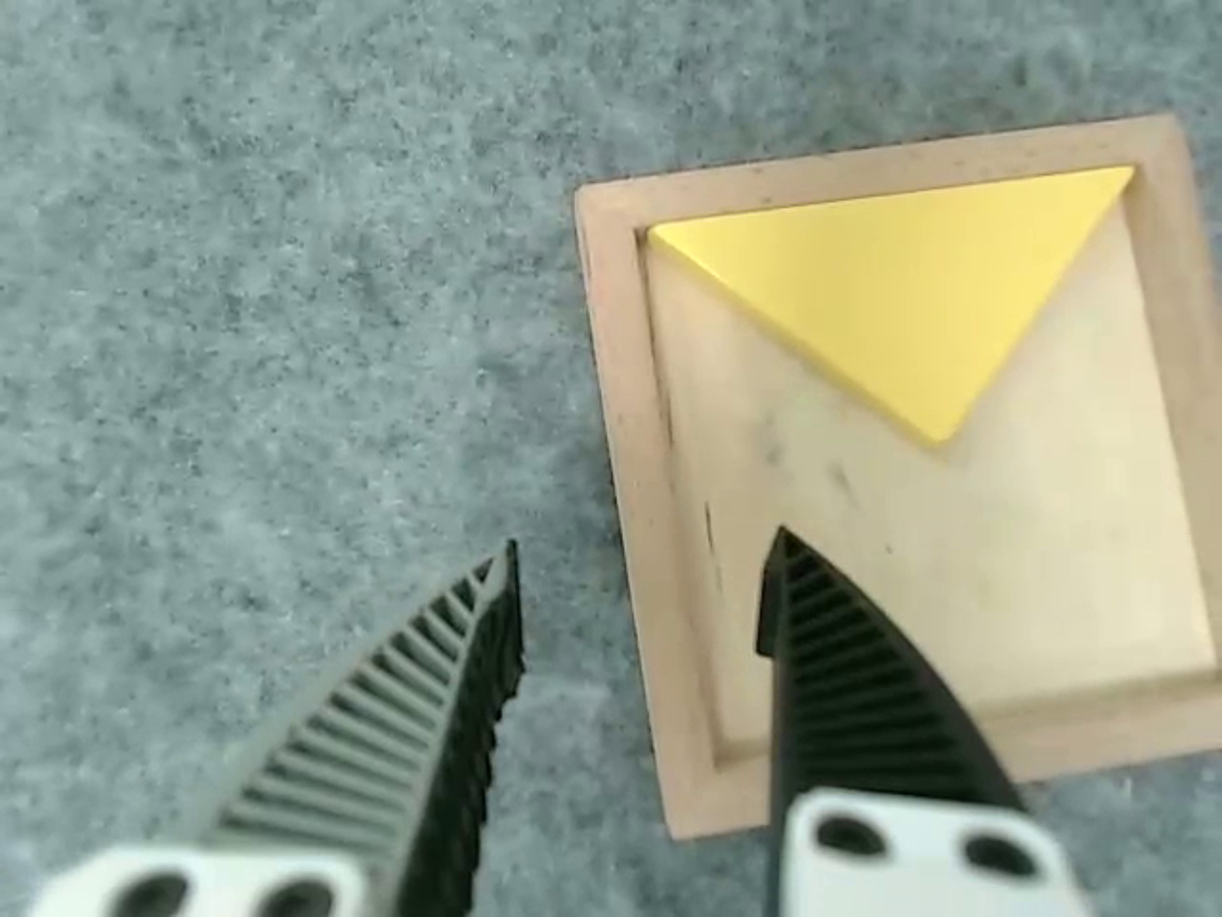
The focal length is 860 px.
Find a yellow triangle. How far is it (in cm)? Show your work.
Pixel: (909, 295)
Edge pixels: (889, 196), (918, 433)
Size in pixels = sqrt((918 - 889)^2 + (433 - 196)^2) = 239 px
Real size ≈ 4.6 cm
Depth = focal length * real size / size in pixels = 860 * 4.6 / 239 = 16.6 cm
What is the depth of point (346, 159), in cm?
17.3
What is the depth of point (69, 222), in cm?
16.9
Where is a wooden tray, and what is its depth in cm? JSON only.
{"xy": [1041, 553], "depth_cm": 16.9}
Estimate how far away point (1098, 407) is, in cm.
17.2
